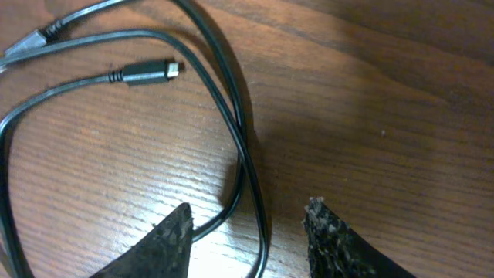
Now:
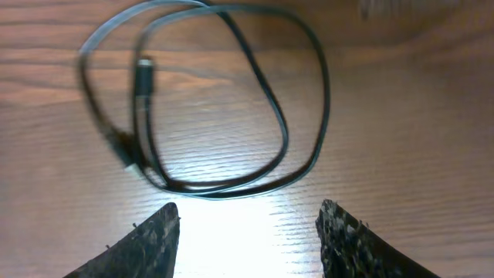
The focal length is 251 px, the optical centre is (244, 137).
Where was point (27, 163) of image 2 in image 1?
[67, 110]
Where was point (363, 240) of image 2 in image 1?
on the gripper
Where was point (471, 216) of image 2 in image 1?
out of view
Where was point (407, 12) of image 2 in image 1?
out of view
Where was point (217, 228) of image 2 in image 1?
out of view
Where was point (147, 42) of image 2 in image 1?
out of view
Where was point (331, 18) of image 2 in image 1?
out of view
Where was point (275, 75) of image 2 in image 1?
out of view
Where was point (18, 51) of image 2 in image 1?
out of view
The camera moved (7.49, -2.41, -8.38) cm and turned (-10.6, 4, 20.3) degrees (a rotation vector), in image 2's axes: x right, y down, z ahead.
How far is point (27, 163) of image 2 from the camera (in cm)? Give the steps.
In image 1: (67, 110)
Lens distortion: small
Corrected for the turn = (67, 110) rotated by (10.6, -4, -20.3) degrees = (30, 132)
Parallax in y = 132 - 163 = -31 px
Pixels from centre = 132 - 137 = -5 px
Depth = (focal length * move down - pixels from centre * move ahead) / parallax = (251 * (-2.41) - (-5) * (-8.38)) / (-31) = (-604.91 - 41.9) / (-31) = -646.81 / (-31) = 20.9 cm
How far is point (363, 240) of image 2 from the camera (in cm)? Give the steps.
In image 1: it moves with the camera, so can't triangulate
Estimated depth ~ 7.1 cm
